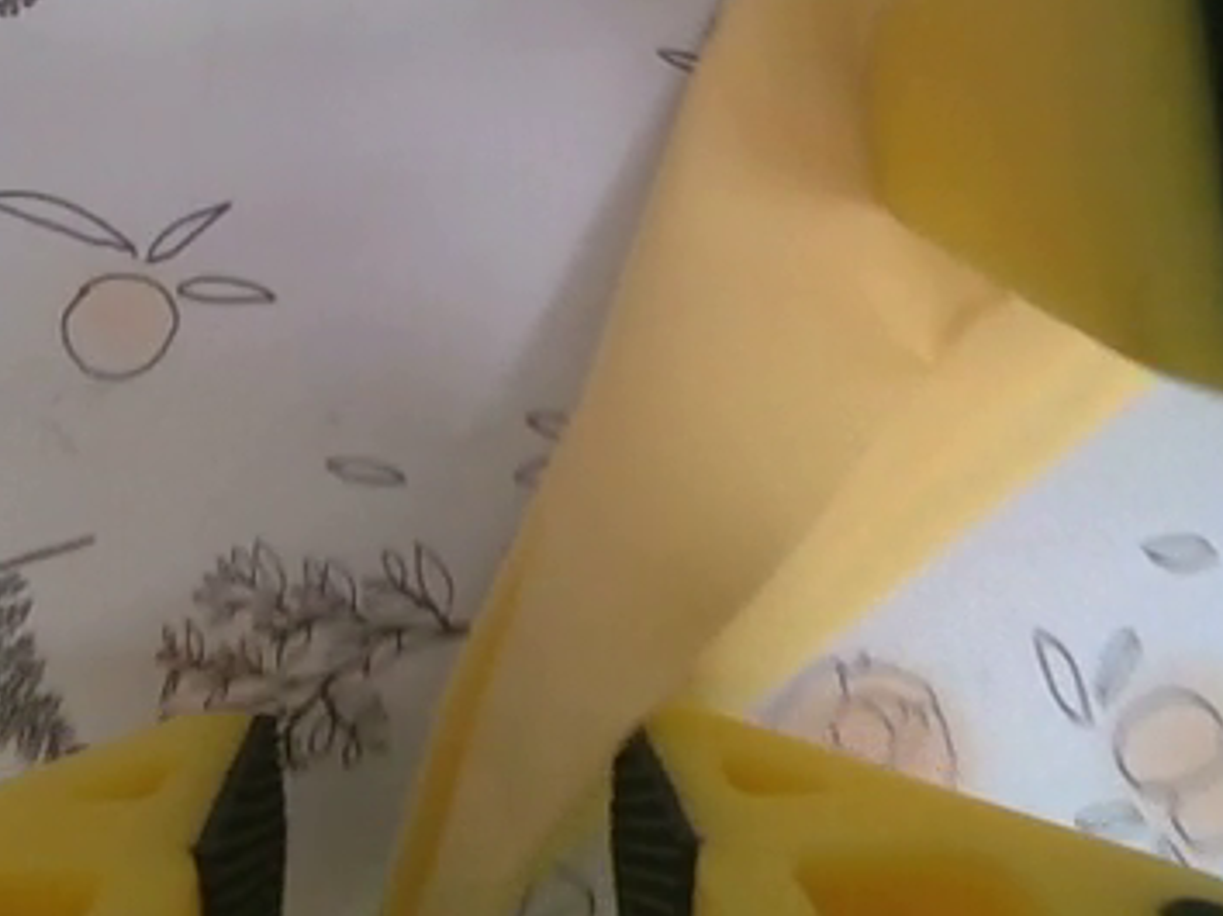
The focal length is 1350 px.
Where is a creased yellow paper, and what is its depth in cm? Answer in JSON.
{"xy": [820, 392], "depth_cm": 10.2}
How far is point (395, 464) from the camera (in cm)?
10.2
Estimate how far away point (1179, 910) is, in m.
0.062
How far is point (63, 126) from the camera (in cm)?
10.1
